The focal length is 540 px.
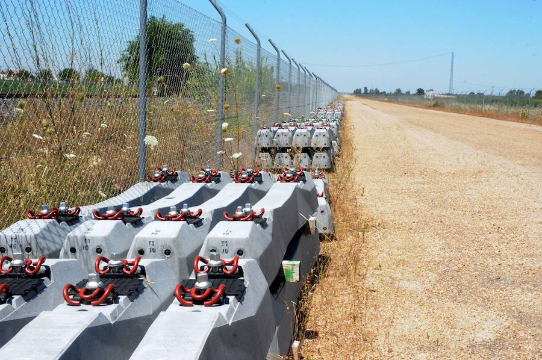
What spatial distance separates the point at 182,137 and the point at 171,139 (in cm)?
33

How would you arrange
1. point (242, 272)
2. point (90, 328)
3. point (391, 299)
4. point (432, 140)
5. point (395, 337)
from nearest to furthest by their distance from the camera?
point (90, 328) < point (242, 272) < point (395, 337) < point (391, 299) < point (432, 140)

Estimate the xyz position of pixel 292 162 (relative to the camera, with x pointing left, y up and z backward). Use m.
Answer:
(-0.44, 0.34, -10.75)

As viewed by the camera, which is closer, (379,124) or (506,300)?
(506,300)

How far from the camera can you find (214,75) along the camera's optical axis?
7.57 m

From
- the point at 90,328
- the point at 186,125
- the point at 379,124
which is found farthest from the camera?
the point at 379,124

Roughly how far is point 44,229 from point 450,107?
5345 cm

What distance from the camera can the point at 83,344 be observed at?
6.61 ft

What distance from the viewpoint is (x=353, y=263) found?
17.4 feet

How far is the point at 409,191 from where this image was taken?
9.48 m

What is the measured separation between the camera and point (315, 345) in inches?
145

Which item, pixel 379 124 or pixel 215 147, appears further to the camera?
pixel 379 124

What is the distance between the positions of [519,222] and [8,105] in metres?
6.24

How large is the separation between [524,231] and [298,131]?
16.5 ft

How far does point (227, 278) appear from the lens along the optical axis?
261 centimetres

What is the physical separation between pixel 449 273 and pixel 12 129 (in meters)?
4.01

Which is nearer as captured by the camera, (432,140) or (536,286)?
(536,286)

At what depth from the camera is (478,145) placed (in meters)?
17.0

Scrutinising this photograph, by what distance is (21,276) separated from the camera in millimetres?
2576

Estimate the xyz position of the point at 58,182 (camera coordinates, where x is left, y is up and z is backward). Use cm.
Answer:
(176, -2, -448)

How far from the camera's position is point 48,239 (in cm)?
332

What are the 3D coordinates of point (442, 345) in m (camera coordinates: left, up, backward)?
(-1.18, -1.14, -3.73)

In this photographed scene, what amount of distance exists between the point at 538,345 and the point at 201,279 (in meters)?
2.63
